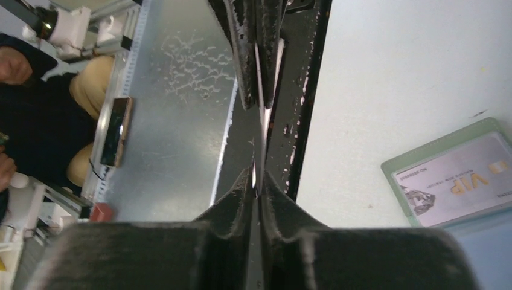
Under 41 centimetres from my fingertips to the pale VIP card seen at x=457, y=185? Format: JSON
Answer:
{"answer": true}
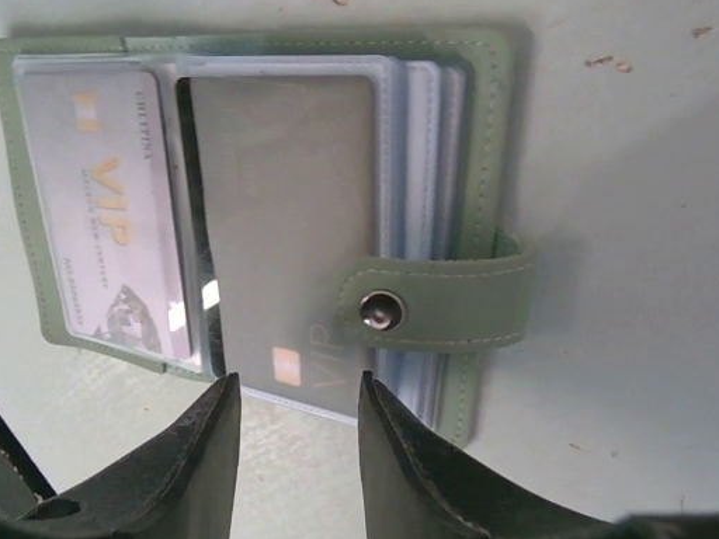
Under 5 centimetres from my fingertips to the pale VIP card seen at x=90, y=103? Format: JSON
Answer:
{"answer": false}
